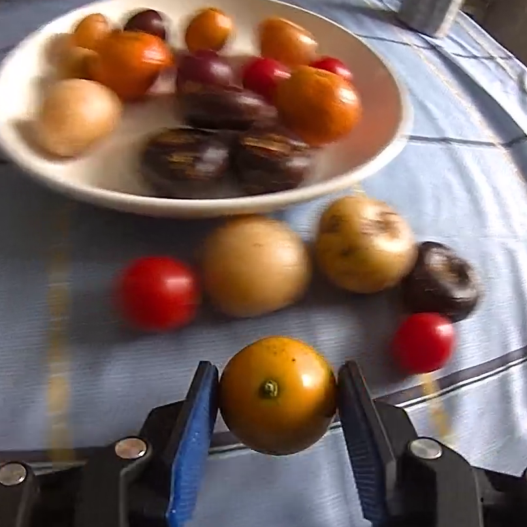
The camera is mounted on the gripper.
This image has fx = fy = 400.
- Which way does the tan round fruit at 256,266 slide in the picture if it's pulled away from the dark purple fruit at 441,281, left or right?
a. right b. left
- b.
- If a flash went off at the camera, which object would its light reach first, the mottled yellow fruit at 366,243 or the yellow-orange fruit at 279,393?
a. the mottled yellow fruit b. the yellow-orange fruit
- b.
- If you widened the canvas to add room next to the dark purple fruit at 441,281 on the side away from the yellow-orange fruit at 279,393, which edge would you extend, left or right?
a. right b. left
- a.
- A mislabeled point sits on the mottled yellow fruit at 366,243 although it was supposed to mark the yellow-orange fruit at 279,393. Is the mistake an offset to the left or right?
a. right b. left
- a.
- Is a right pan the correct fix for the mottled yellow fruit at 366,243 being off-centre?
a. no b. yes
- b.
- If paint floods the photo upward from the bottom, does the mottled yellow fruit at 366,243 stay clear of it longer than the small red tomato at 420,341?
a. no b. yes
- b.
